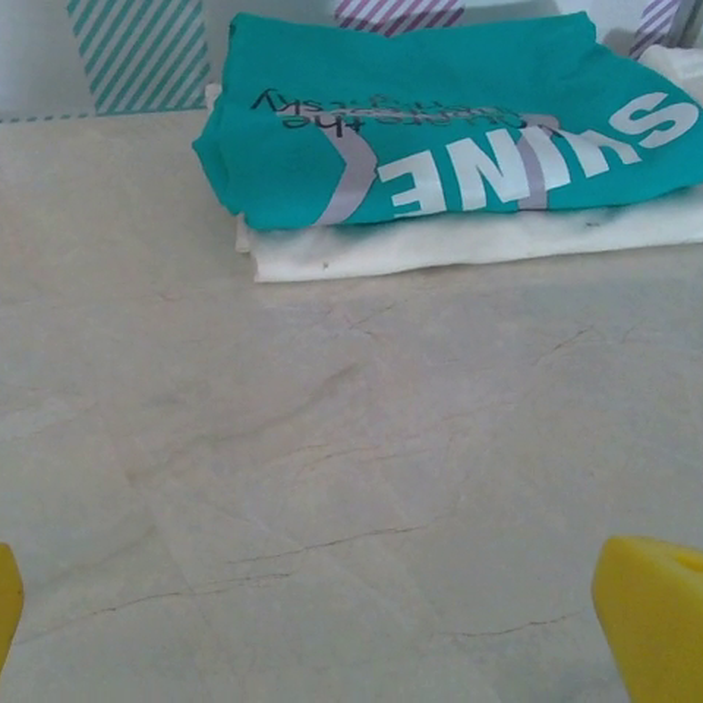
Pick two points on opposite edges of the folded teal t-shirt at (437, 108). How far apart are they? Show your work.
Physical size ≈ 22.2 cm
Endpoints: (197, 137), (671, 80)
Size in the image = √((671 − 197)² + (137 − 80)²) = 477 px
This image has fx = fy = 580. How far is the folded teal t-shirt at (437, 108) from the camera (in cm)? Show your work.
Depth = focal length × physical size ÷ size in the image = 580 × 22.2 ÷ 477 = 27.0 cm
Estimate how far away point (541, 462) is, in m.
0.195
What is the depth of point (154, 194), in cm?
31.9
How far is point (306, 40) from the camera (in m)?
0.330
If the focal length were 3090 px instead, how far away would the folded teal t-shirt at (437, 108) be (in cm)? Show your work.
Depth = focal length × physical size ÷ size in the image = 3090 × 22.2 ÷ 477 = 143.8 cm
